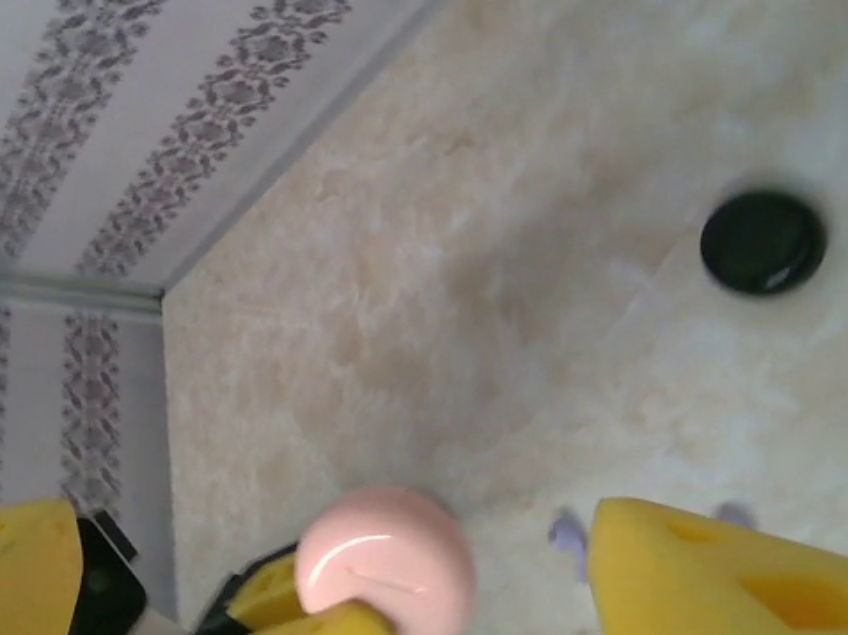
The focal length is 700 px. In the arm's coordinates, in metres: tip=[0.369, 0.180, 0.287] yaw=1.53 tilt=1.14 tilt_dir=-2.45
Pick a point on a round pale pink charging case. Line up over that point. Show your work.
Round pale pink charging case: pixel (387, 550)
Where the gripper would land: right of the picture
Error right in the picture ≈ -0.069 m
Error up in the picture ≈ -0.011 m
Picture right, in the arm's axes = (cos(yaw), sin(yaw)) = (cos(1.53), sin(1.53)) = (0.041, 0.999)
Picture up, in the arm's axes = (-sin(yaw), cos(yaw)) = (-0.999, 0.041)
Move = error right × picture right + error up × picture up = -0.069 × (0.041, 0.999) + (-0.011) × (-0.999, 0.041) = (0.008, -0.069) m
Goal = tip + move = (0.369, 0.180) + (0.008, -0.069) = (0.377, 0.111) m
Length of the move = √(0.008² + (-0.069)²) = 0.069 m
Lined up already (within 0.02 m)? 0.069 ≥ 0.02, so no
